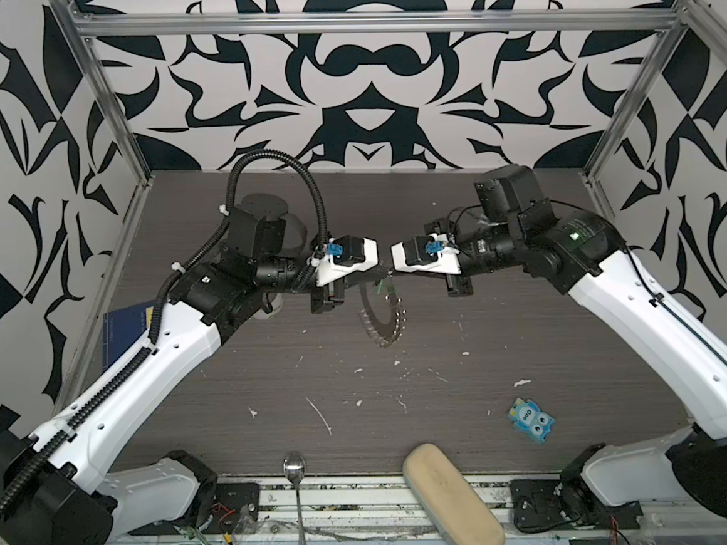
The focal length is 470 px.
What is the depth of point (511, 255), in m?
0.57
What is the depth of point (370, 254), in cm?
56.7
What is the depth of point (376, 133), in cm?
117.6
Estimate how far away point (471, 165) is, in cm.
125.9
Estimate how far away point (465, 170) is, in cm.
127.3
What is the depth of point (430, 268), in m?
0.56
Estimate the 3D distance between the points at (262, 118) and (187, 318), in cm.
73.3
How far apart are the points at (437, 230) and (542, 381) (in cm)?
46.7
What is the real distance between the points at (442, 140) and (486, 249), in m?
0.67
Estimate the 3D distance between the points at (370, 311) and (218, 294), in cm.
32.2
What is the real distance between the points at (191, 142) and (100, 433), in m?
0.89
